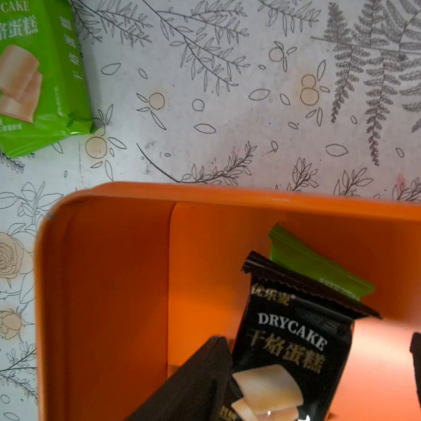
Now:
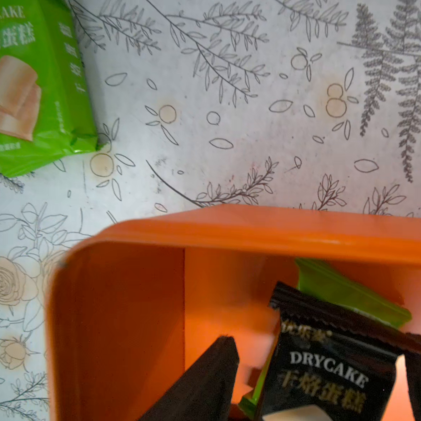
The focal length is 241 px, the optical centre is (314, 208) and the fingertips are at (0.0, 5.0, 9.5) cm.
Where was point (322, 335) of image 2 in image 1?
[286, 298]
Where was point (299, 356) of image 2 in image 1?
[266, 317]
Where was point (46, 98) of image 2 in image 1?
[47, 83]
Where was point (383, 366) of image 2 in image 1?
[340, 330]
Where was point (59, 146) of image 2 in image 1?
[56, 128]
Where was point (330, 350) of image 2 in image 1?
[294, 312]
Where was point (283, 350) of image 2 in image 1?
[252, 311]
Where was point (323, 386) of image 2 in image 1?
[287, 347]
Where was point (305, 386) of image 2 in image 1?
[271, 346]
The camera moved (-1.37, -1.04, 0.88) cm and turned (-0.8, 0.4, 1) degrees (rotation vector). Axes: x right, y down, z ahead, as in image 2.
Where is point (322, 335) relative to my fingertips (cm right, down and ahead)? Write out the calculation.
Match in image 1: (286, 298)
Lens distortion: small
Corrected for the turn = (286, 298) rotated by (0.8, -0.4, -1) degrees = (286, 295)
Parallax in y = 295 - 335 = -40 px
Pixels from centre = 295 - 208 = 87 px
Depth = (focal length × move down - pixels from centre × move ahead) / parallax = (241 × (-1.04) - 87 × 0.88) / (-40) = (-250.64 - 76.56) / (-40) = -327.2 / (-40) = 8.2 cm
Right of the camera ≈ 0.3 cm
Down from the camera ≈ 4.0 cm
From the fingertips = (right, down, depth) - fingertips = (0.3, 4.0, 8.2) - (0.0, 5.0, 9.5) = (0.3, -1.0, -1.3) cm
Between the fingers? maybe
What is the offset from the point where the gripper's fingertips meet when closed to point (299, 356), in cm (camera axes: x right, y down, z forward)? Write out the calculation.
Match in image 1: (266, 317)
Lens distortion: small
Corrected for the turn = (266, 317) rotated by (0.8, -0.4, -1) degrees = (266, 314)
Parallax in y = 314 - 356 = -42 px
Pixels from centre = 314 - 208 = 106 px
Depth = (focal length × move down - pixels from centre × move ahead) / parallax = (241 × (-1.04) - 106 × 0.88) / (-42) = (-250.64 - 93.28) / (-42) = -343.92 / (-42) = 8.2 cm
Right of the camera ≈ -0.5 cm
Down from the camera ≈ 4.7 cm
From the fingertips = (right, down, depth) - fingertips = (-0.5, 4.7, 8.2) - (0.0, 5.0, 9.5) = (-0.5, -0.3, -1.3) cm
Between the fingers? yes
